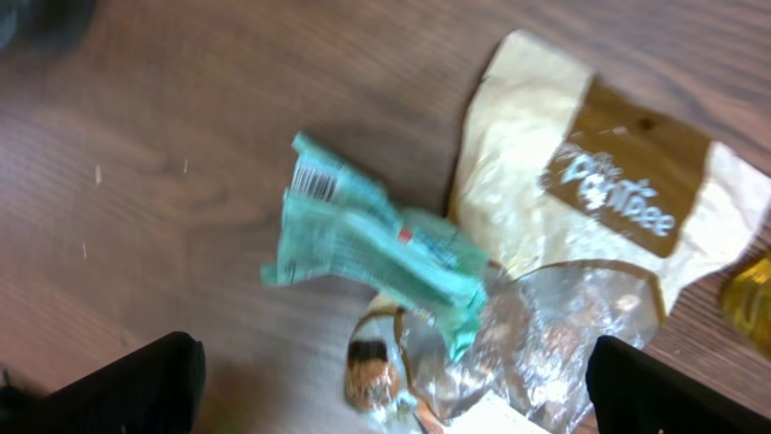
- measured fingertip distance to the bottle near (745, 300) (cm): 20
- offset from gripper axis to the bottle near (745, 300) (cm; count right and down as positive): [18, 5]
